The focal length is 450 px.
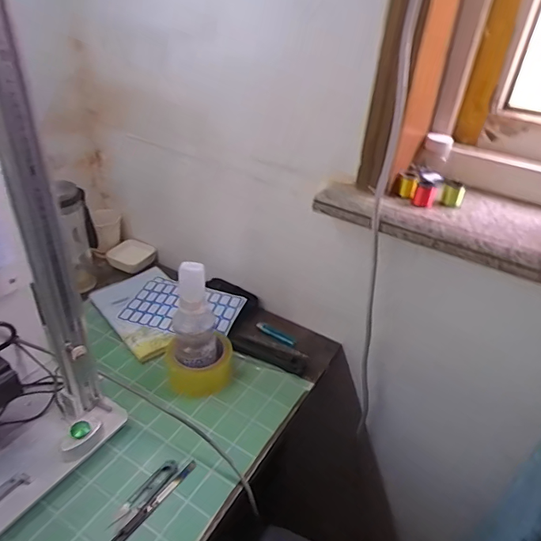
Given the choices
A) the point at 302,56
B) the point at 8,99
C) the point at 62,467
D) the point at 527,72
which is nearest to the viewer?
the point at 8,99

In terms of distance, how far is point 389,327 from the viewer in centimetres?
74.2

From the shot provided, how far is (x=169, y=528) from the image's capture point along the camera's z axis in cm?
51.8

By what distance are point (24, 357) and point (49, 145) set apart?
0.381 metres

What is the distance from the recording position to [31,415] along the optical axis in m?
0.606

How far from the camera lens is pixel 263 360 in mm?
737

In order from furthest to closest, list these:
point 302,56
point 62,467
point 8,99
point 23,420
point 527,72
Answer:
point 302,56
point 527,72
point 23,420
point 62,467
point 8,99

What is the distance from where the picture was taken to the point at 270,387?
69.6 centimetres

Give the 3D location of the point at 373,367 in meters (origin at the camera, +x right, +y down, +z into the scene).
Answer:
(0.180, 0.169, 0.781)

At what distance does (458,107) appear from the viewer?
649 millimetres

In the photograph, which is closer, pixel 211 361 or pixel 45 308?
pixel 45 308

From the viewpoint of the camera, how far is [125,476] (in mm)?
565

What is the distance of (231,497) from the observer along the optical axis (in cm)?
55.1

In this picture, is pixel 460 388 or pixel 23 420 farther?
pixel 460 388

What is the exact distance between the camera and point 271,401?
0.671 m

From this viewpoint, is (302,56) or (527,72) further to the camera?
(302,56)

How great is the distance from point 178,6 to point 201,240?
423 mm

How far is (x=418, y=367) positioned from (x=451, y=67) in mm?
461

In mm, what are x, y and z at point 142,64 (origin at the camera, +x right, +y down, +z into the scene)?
(-258, -416, 905)

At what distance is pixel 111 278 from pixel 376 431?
598mm

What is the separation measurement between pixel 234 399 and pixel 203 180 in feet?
1.352

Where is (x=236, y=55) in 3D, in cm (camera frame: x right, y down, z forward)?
(-5.9, -37.6, 78.5)

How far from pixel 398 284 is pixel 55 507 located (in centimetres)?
55.0
